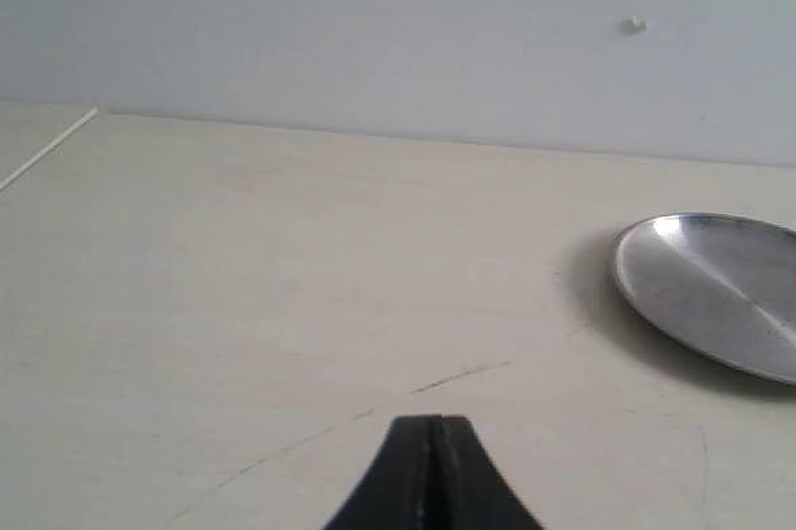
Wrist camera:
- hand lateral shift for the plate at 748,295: right by 231 mm
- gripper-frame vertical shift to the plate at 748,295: down by 104 mm
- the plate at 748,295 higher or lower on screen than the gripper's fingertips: higher
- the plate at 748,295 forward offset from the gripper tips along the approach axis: 353 mm
